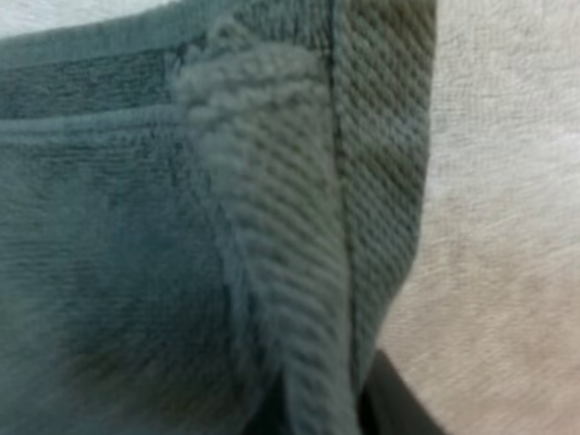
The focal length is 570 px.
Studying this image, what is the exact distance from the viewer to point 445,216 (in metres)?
0.183

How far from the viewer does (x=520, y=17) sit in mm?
181

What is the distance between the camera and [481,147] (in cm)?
18.3

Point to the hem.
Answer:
[275, 183]

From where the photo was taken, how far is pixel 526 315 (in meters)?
0.186

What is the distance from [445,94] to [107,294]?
117mm

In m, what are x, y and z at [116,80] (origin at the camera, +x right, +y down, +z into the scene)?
(-0.044, -0.035, 0.147)

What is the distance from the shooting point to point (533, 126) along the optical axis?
183 mm

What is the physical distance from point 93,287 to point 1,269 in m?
0.027

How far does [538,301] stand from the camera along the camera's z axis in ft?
0.611

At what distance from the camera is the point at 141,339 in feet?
0.488

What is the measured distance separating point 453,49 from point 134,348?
0.130 metres

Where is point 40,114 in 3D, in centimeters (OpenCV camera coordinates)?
(-6.6, -2.7, 15.3)

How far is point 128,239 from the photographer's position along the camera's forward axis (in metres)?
0.150
